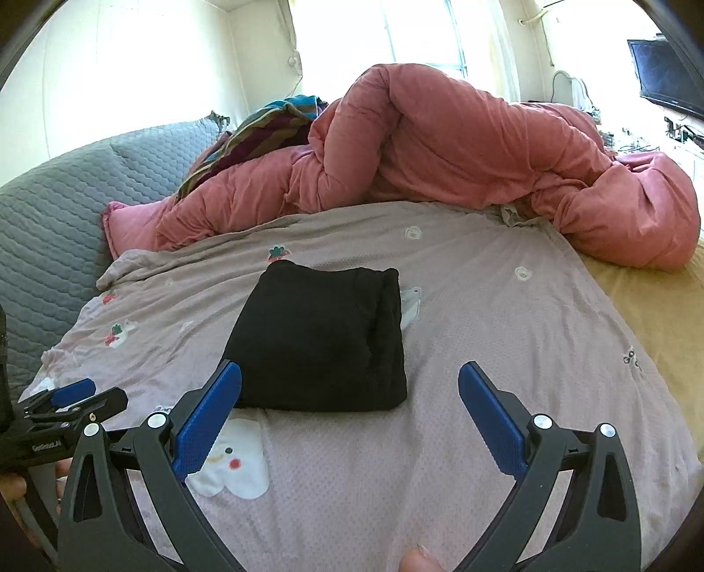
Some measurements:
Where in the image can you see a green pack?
Not in the image
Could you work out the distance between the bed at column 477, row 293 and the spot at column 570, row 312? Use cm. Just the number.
14.0
